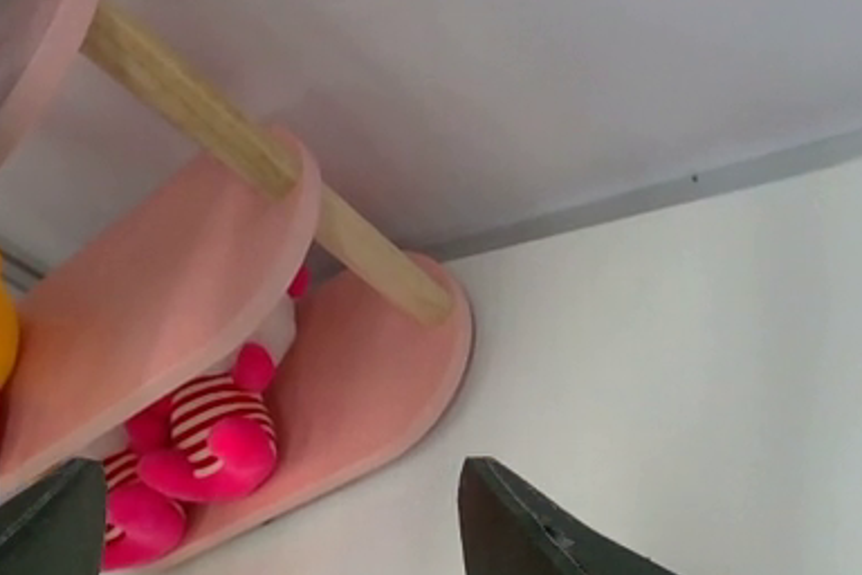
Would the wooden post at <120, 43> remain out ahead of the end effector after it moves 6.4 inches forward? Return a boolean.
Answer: True
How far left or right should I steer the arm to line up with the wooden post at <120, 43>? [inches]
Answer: left by 3.4
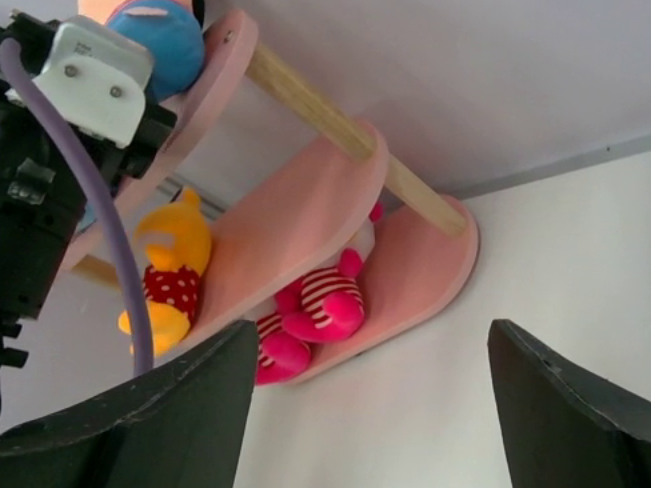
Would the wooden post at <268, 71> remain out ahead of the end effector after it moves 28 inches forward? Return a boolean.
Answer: False
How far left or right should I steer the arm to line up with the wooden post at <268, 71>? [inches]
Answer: left by 3.7
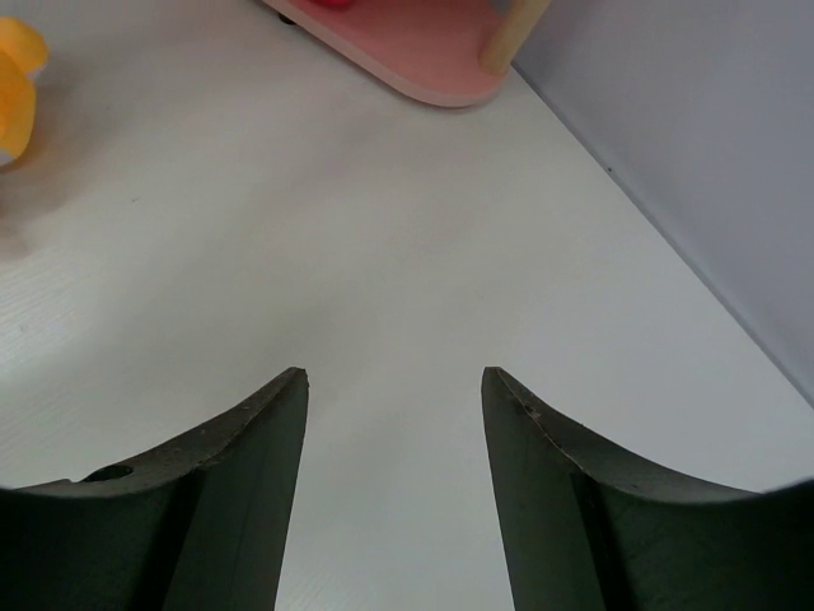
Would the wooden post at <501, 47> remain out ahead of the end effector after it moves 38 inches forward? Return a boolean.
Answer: False
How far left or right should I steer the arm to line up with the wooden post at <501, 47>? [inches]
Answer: right by 3.8
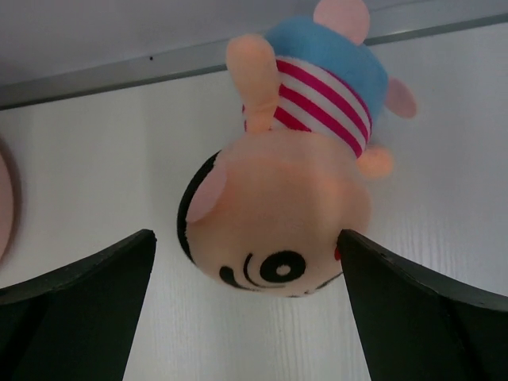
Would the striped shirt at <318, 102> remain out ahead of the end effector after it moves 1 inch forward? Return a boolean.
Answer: True
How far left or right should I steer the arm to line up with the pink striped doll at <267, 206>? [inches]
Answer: right by 0.4
